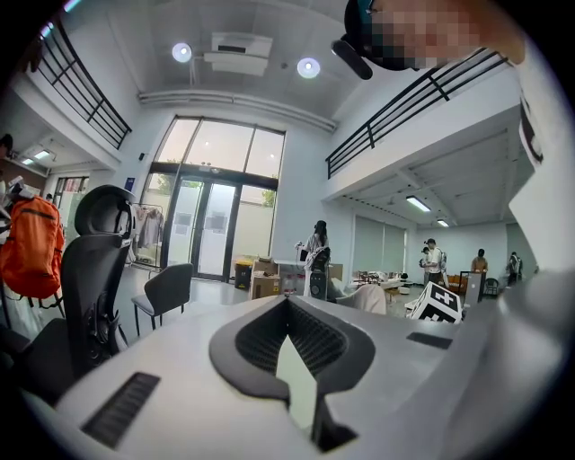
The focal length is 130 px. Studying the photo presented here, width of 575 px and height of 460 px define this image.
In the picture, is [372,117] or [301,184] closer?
[372,117]

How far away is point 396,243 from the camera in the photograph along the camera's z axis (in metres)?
4.610

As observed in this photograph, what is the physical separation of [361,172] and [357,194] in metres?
1.325

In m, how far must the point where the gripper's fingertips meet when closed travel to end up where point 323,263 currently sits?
2.183

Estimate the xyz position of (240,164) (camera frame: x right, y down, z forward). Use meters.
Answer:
(-1.205, -1.742, 3.325)

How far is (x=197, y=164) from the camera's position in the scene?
2943 millimetres

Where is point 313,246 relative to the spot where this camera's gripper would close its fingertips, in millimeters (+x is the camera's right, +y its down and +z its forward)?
(435, 214, 2047)

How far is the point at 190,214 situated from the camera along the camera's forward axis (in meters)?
2.859

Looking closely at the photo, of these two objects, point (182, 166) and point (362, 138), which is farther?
point (182, 166)

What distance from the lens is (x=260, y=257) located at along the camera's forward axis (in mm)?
2757

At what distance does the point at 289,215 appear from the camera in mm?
3310

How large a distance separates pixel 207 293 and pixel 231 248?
3.825 ft

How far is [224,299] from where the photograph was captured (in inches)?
84.04

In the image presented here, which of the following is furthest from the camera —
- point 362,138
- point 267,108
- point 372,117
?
point 267,108

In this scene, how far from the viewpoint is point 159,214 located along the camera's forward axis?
7.576 feet

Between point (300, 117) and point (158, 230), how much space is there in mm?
4727

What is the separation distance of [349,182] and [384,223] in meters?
3.098

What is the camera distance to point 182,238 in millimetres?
2763

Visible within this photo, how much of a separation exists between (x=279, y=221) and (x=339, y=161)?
7.281ft

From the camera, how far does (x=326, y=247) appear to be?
2.033 metres

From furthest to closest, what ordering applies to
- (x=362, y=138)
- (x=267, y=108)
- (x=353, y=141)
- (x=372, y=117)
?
(x=267, y=108)
(x=353, y=141)
(x=362, y=138)
(x=372, y=117)

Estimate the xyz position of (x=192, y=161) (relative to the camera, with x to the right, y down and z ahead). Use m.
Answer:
(-2.448, -1.820, 2.955)

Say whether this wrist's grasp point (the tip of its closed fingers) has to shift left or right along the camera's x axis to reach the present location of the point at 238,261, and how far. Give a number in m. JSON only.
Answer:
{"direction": "left", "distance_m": 1.086}

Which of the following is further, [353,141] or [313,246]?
[353,141]

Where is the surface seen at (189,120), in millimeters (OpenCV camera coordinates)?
(-2922, -3320, 2928)

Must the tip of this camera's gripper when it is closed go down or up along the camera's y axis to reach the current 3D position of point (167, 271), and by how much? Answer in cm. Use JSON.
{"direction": "down", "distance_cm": 23.2}

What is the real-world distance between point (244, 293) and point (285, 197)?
2.390 metres
